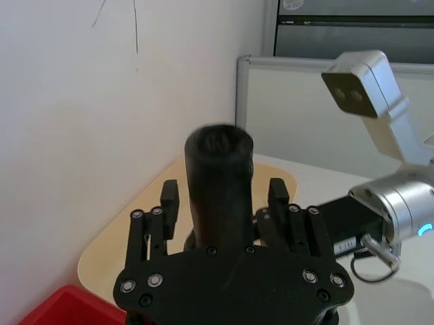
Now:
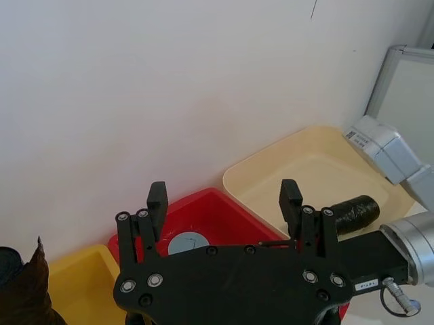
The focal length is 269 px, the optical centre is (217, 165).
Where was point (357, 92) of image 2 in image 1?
[220, 107]
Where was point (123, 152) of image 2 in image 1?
out of view
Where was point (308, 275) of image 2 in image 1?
on the gripper
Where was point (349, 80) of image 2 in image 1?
[208, 99]
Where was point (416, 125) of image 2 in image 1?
[279, 126]
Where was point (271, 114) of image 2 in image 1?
[125, 165]
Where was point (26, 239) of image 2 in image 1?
out of view
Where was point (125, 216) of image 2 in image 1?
on the gripper
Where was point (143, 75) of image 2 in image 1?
out of view
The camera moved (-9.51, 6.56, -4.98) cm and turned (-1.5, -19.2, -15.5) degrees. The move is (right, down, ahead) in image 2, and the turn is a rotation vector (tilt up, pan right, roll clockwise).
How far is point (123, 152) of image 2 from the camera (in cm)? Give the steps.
In image 1: out of view, so can't triangulate
Depth ≈ 32.4 cm
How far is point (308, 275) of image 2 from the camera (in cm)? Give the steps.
In image 1: it moves with the camera, so can't triangulate
Depth ≈ 10.2 cm
